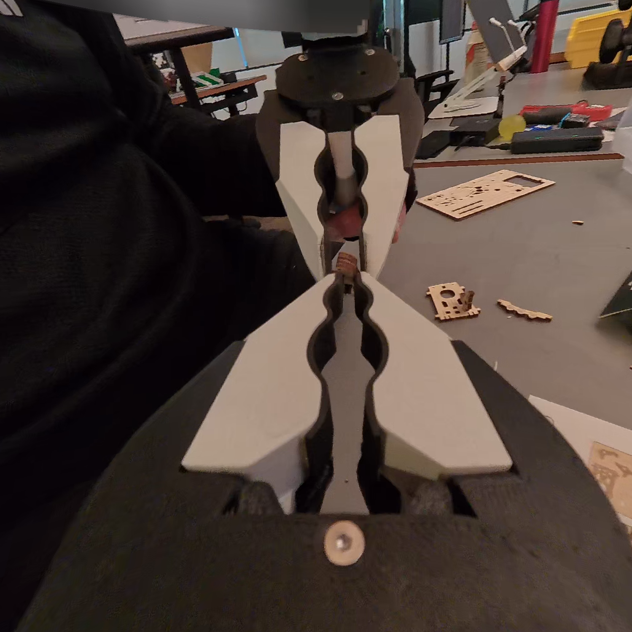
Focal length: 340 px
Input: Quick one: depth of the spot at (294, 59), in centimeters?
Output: 20.5 centimeters
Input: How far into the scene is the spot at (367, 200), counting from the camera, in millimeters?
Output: 162 millimeters
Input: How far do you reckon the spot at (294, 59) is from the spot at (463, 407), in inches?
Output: 8.9 inches
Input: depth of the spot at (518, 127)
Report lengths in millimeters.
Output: 576 millimeters
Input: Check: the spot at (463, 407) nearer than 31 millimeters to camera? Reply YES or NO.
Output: NO
